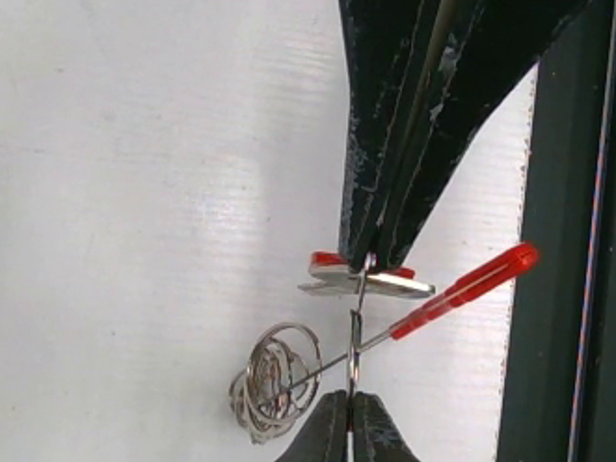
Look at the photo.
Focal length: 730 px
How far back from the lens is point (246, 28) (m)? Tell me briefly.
Measured from the camera, point (246, 28) is 0.311 m away.
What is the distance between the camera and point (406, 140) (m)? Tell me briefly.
In this image, the depth of point (406, 140) is roughly 0.116 m.
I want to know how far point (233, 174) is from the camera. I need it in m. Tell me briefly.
The distance between the lens and point (233, 174) is 0.303 m.
